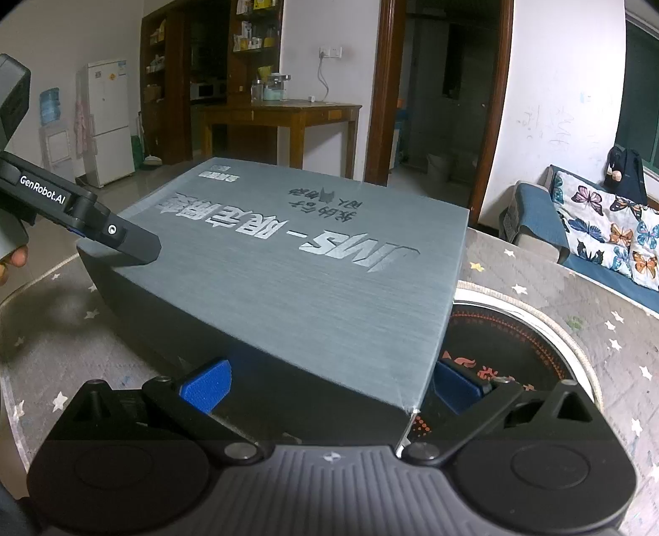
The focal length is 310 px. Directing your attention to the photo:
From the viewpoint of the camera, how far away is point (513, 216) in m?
1.274

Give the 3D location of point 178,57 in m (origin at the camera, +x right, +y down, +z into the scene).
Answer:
(-1.662, -2.351, 2.577)

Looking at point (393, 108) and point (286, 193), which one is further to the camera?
point (393, 108)

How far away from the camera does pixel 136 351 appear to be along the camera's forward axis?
0.834 feet

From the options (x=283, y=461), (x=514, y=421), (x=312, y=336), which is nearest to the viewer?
(x=283, y=461)

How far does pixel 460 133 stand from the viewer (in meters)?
3.078

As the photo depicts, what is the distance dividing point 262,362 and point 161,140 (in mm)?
3925

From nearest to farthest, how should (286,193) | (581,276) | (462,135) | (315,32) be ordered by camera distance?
1. (286,193)
2. (581,276)
3. (315,32)
4. (462,135)

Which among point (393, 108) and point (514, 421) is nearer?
point (514, 421)

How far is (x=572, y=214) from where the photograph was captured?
125.5cm

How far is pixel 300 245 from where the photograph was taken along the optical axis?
0.563 ft

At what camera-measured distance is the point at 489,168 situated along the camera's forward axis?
1.667m

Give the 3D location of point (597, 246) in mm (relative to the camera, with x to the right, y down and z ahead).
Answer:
(1374, -132, 1164)

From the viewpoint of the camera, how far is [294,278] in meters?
0.150

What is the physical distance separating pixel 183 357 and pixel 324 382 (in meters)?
0.107

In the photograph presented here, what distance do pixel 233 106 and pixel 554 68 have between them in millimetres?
1873

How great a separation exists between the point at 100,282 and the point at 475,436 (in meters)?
0.241

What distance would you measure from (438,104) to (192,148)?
2.927 metres

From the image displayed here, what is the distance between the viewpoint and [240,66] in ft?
7.713

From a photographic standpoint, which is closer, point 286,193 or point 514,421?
point 514,421

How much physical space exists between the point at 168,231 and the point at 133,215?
5.4 centimetres

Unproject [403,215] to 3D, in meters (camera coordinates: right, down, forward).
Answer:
(0.049, -0.035, 0.201)

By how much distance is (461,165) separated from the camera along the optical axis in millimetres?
3063
